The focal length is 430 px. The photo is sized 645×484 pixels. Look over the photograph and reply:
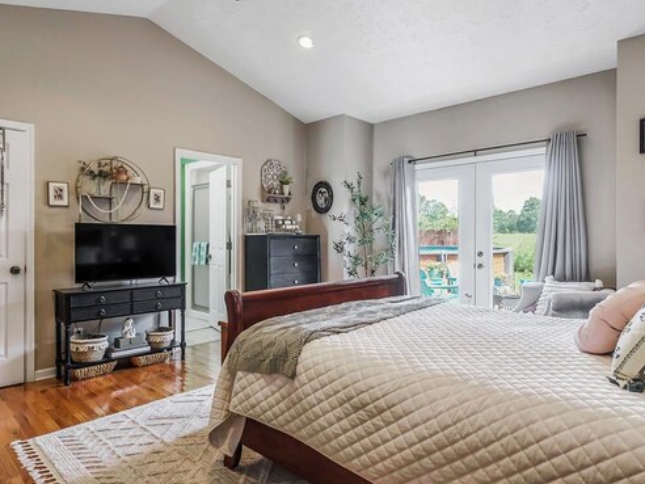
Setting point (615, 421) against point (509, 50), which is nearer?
point (615, 421)

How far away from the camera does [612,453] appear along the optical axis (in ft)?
3.72

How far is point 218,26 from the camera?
170 inches

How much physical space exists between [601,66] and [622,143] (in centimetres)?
87

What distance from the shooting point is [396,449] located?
4.98ft

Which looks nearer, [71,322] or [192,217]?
[71,322]

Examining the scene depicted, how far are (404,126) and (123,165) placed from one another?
10.7 ft

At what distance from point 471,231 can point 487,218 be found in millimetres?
228

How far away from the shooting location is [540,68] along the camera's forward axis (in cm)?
399

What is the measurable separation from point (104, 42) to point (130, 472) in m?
3.78

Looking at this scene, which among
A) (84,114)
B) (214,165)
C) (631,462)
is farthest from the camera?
(214,165)

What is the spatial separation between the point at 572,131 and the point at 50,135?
477 centimetres

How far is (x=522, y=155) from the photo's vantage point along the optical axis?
445cm

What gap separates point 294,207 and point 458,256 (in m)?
2.19

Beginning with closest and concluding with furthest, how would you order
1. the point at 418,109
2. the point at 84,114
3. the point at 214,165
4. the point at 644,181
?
the point at 644,181 → the point at 84,114 → the point at 418,109 → the point at 214,165

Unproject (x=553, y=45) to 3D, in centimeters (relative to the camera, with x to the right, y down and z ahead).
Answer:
(197, -167, 364)

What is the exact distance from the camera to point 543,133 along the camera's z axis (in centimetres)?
427

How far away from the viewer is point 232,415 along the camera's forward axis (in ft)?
7.00

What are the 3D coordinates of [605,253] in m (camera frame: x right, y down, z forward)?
(2.56, 0.11, 3.88)

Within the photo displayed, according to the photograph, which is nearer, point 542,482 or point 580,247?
point 542,482

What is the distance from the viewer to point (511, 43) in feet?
12.2

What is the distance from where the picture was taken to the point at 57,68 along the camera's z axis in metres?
3.85

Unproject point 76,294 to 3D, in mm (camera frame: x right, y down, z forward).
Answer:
(-2055, 439, 3624)
